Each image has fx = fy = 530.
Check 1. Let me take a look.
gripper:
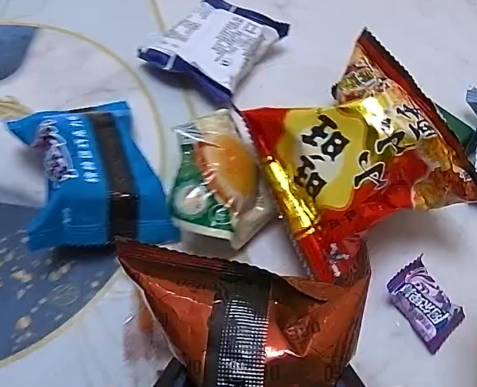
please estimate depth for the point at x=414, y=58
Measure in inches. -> Along the camera's viewing axis, the point at x=414, y=58 is 14.3 in out.
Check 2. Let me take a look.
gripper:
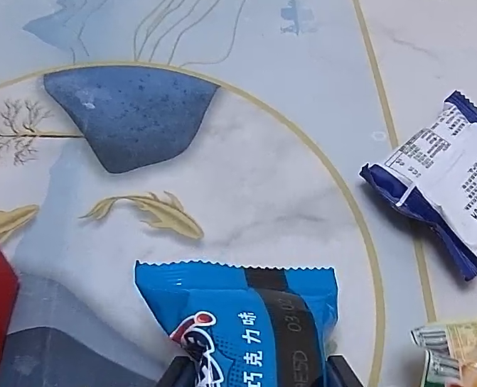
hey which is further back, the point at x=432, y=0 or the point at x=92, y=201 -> Depth comparison of the point at x=432, y=0 and the point at x=92, y=201: the farther is the point at x=432, y=0.
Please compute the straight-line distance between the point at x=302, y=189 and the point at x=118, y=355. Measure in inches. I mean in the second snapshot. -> Taking depth into account, the point at x=302, y=189 and the point at x=118, y=355 are 4.1 in apart.
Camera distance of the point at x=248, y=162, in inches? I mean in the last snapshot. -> The range from the camera to the point at x=248, y=162 is 9.3 in.
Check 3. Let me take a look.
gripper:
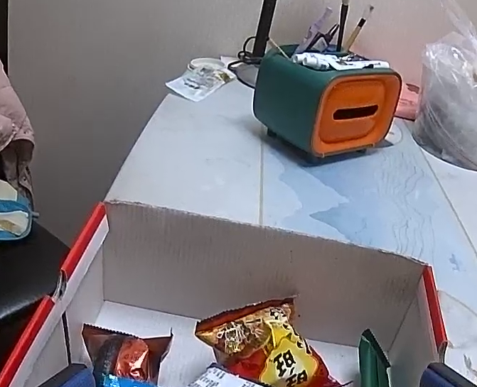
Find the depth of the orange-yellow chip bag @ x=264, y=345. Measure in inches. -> The orange-yellow chip bag @ x=264, y=345 appears at a camera distance of 15.3 in.
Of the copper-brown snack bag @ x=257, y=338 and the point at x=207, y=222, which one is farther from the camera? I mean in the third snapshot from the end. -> Of the two, the point at x=207, y=222 and the copper-brown snack bag @ x=257, y=338, the farther is the point at x=207, y=222.
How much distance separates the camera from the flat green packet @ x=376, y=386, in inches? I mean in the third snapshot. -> In camera coordinates, the flat green packet @ x=376, y=386 has a depth of 15.7 in.
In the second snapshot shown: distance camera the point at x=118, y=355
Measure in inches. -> The point at x=118, y=355 lies at roughly 7.2 in from the camera.
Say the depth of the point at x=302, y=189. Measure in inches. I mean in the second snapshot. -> From the look of it, the point at x=302, y=189 is 9.0 in from the camera.
